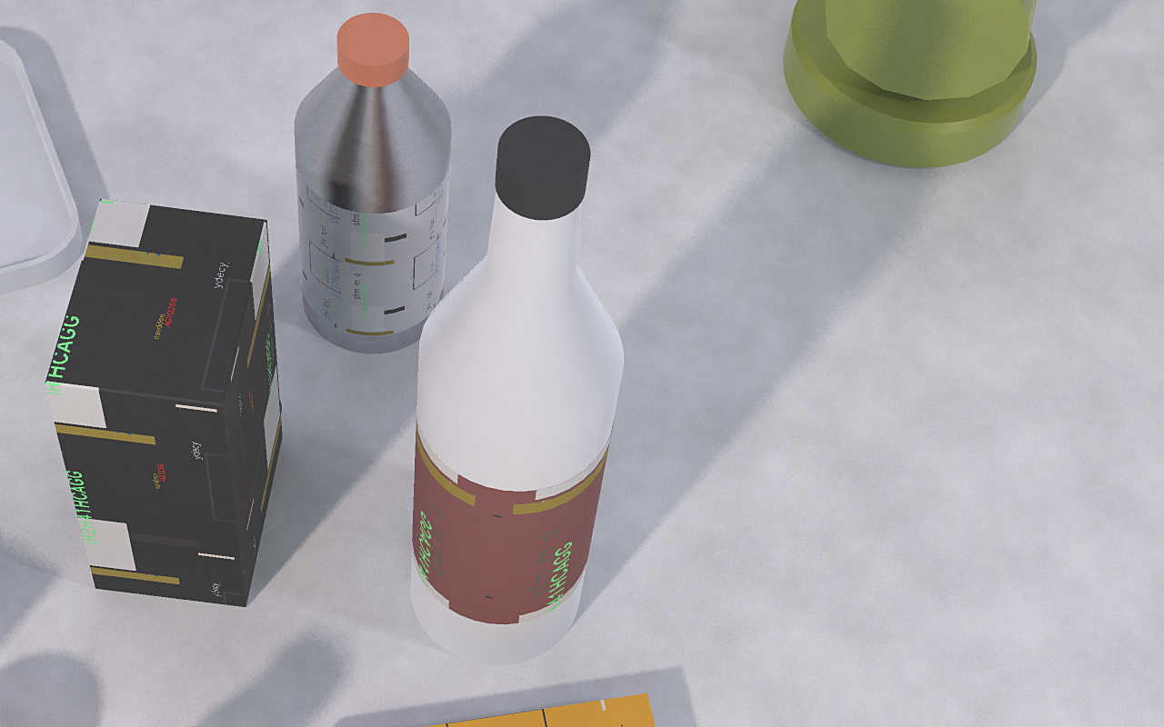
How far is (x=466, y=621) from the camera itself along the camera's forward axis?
2.719 feet

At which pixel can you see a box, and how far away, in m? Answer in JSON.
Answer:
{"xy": [170, 400], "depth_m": 0.729}

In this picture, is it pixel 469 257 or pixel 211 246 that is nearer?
pixel 211 246

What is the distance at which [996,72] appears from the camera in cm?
98.1

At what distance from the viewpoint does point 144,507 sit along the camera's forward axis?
798mm

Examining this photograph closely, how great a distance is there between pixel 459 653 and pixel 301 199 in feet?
0.701

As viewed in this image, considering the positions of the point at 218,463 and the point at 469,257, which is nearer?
the point at 218,463

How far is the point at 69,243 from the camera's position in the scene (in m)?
0.947

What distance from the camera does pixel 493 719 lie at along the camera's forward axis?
0.822m

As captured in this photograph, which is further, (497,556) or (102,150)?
(102,150)

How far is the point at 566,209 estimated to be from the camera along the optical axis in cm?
63.7

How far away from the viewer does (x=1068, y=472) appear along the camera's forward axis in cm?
94.2

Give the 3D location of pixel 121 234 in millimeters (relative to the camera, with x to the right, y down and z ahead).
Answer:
(-180, -50, 768)

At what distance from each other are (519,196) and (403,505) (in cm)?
30.0

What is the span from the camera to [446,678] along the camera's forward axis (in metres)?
0.853

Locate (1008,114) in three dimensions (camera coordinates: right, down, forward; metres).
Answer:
(0.224, -0.131, 1.030)

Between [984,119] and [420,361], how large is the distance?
422 millimetres

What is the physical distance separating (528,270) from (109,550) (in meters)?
0.273
